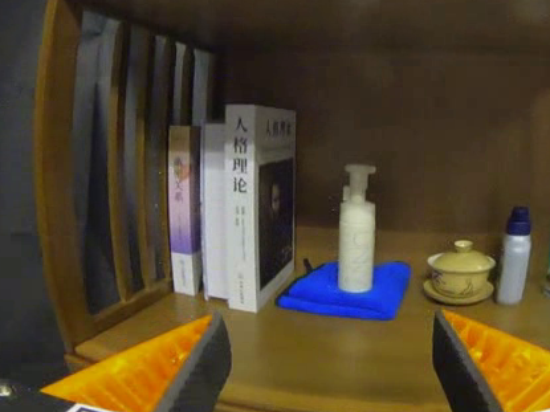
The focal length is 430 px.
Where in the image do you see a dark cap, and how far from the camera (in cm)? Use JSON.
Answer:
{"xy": [518, 223], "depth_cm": 43.6}

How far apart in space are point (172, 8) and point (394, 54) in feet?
1.029

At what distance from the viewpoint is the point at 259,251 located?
0.483 meters

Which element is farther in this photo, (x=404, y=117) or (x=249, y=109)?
(x=404, y=117)

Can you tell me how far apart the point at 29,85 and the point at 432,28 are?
0.887 meters

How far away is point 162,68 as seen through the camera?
1.547ft

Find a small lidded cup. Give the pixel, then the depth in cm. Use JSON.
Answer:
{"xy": [461, 270], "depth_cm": 45.3}

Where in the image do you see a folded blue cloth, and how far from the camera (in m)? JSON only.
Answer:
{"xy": [338, 302], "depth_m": 0.478}

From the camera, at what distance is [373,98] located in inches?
22.02

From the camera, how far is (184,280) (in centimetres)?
52.8

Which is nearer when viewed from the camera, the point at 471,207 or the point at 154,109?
the point at 154,109

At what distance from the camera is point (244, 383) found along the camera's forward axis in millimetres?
349

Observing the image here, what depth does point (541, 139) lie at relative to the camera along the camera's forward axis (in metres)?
0.499

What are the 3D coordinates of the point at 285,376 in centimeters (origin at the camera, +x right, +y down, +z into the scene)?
(0.5, 17.6, 36.0)

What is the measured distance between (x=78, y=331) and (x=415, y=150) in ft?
1.569

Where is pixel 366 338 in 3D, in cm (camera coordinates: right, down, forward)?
(8.8, 15.9, 42.2)

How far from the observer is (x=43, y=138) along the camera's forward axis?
1.045ft

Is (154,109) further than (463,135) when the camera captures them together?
No

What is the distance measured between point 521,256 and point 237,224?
31.9cm

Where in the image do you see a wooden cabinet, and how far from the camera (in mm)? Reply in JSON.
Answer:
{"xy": [396, 171], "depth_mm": 571}

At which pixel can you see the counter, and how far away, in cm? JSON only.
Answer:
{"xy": [331, 364], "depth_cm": 37.7}

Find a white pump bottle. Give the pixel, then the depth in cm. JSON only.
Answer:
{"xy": [357, 229], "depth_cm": 49.8}

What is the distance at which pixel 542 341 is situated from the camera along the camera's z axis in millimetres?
363
